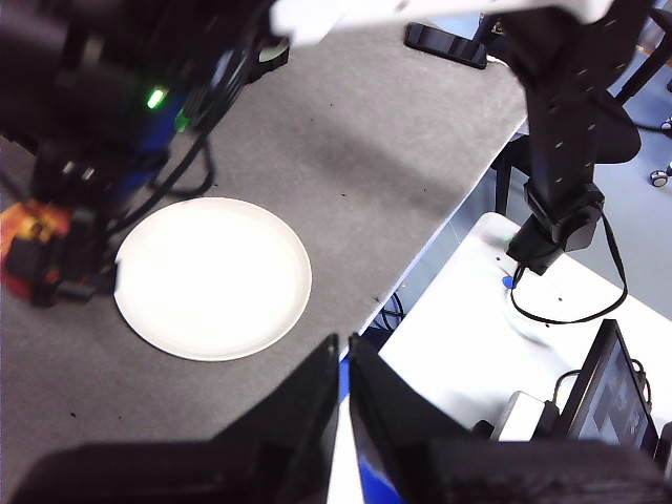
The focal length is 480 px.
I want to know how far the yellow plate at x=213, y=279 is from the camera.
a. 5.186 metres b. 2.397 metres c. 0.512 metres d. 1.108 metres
c
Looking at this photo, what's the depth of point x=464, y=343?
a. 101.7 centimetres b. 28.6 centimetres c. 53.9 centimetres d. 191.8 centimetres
c
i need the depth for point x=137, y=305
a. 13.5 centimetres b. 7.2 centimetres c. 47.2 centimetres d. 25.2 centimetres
c
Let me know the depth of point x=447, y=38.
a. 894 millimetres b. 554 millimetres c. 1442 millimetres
a
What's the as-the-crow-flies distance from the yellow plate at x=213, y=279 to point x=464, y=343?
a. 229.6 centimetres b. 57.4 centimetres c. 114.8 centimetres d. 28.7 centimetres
d
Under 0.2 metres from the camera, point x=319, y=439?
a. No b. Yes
b
